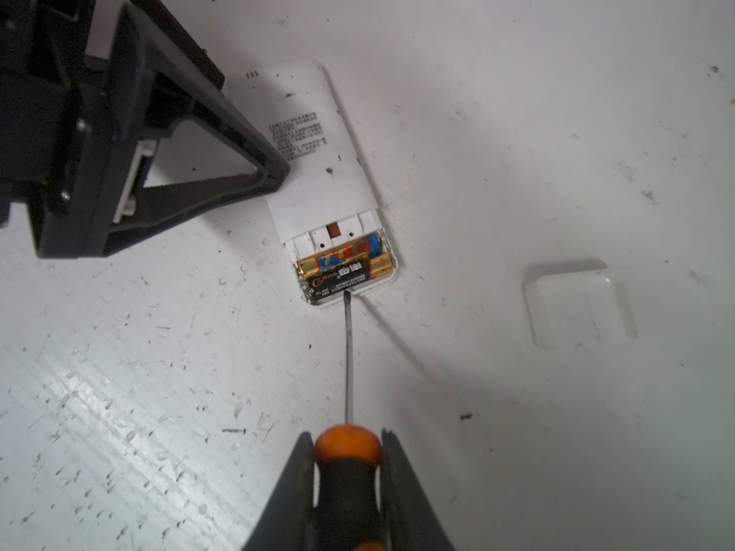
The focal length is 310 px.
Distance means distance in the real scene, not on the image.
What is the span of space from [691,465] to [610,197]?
14.3 cm

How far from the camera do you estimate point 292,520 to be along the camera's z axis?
62 millimetres

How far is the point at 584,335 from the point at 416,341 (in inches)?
3.73

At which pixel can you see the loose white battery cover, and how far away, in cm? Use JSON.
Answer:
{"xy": [577, 306], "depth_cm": 18.1}

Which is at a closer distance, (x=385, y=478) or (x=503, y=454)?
(x=385, y=478)

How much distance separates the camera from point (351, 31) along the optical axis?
0.196 m

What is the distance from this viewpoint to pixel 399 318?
0.163 m

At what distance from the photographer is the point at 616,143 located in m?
0.212

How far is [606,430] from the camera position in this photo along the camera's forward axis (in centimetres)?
17.1

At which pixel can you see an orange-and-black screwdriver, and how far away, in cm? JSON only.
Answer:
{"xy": [347, 472], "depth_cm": 7.9}

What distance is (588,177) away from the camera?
203 mm

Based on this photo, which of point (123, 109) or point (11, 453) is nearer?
point (123, 109)

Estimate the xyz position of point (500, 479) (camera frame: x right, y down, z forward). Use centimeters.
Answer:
(6.5, 9.3, 15.7)

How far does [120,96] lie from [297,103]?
106 mm

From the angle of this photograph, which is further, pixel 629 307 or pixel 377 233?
pixel 629 307

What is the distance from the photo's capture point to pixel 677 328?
0.625ft

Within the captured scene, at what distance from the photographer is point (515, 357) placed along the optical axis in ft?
0.560

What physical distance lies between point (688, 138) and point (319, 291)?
26.9 centimetres

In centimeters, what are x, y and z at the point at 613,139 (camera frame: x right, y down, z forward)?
(16.0, -8.4, 21.3)
